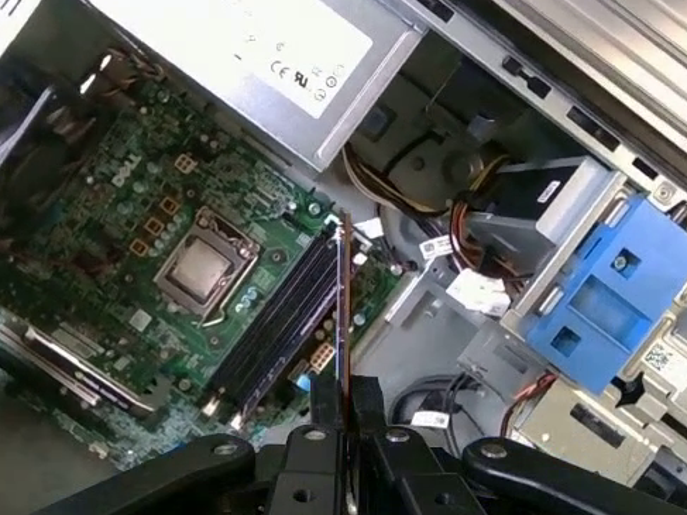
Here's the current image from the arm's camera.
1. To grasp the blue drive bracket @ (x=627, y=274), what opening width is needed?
The blue drive bracket @ (x=627, y=274): about 44 millimeters.
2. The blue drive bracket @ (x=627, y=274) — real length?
About 81 millimeters, I think.
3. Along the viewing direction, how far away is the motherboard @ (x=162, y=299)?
Maybe 398 millimeters.
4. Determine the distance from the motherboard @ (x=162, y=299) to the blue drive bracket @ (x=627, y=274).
Close to 289 millimeters.
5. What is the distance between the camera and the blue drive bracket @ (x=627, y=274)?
246 millimeters.
